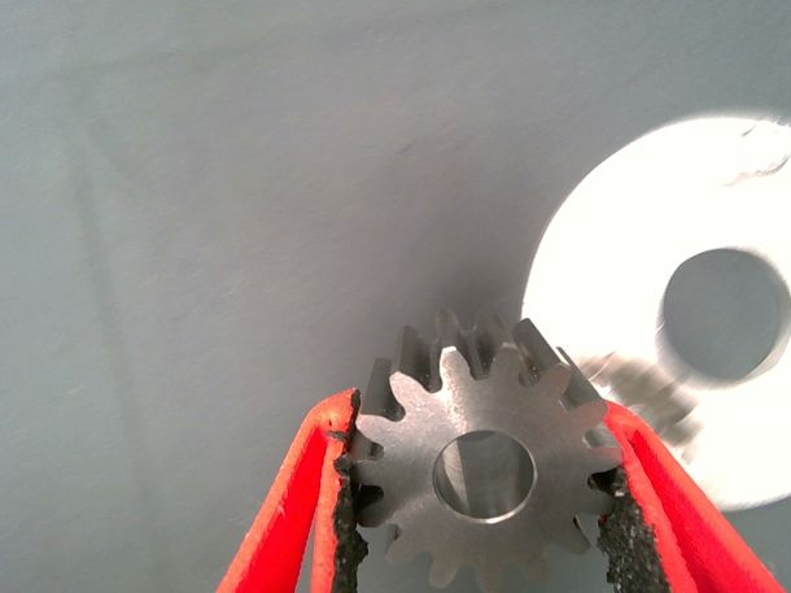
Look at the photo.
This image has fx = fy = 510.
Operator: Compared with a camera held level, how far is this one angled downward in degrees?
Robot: 83°.
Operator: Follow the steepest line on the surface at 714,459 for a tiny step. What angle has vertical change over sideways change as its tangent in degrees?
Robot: 1°.
